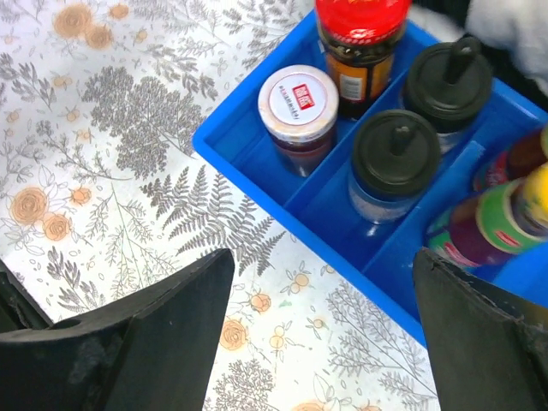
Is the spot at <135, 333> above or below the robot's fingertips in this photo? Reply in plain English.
The spot at <135, 333> appears below the robot's fingertips in the photo.

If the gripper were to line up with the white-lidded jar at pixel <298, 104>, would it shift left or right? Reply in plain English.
The lateral correction needed for the white-lidded jar at pixel <298, 104> is to the left.

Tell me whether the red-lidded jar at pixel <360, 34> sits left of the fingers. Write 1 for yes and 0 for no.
0

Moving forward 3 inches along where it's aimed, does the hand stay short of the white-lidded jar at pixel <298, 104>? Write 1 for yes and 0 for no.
1

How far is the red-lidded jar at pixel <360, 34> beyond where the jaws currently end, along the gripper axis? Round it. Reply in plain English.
The forward distance from the fingertips along the gripper's axis to the red-lidded jar at pixel <360, 34> is 6 inches.

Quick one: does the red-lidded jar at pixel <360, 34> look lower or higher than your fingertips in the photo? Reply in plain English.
The red-lidded jar at pixel <360, 34> is higher in the photo.

